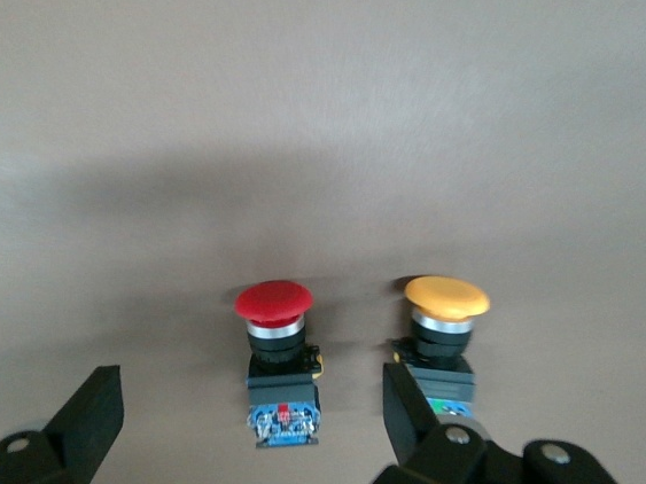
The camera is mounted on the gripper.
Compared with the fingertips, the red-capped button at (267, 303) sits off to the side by 5mm to the right.
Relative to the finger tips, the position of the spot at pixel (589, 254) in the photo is higher.
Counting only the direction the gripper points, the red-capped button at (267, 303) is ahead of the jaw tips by 51mm.
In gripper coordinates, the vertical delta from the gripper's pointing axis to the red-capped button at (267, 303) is 9mm up.
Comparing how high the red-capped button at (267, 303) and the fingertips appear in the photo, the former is higher.
